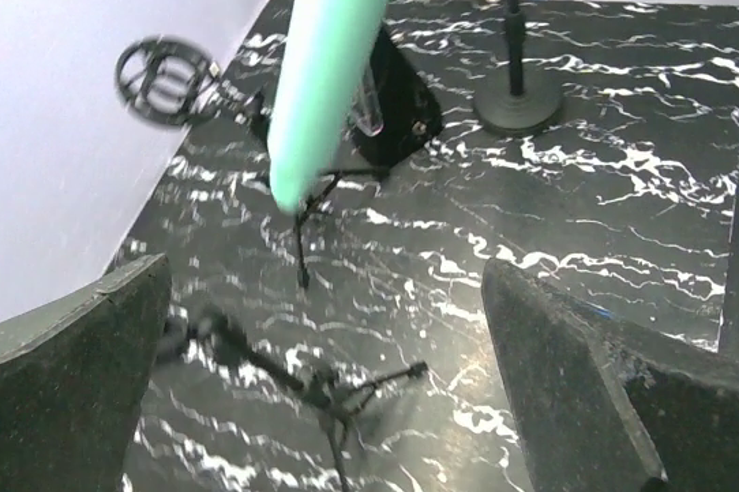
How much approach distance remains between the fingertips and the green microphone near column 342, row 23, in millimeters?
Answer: 86 millimeters
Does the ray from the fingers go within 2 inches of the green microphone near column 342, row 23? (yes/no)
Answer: yes
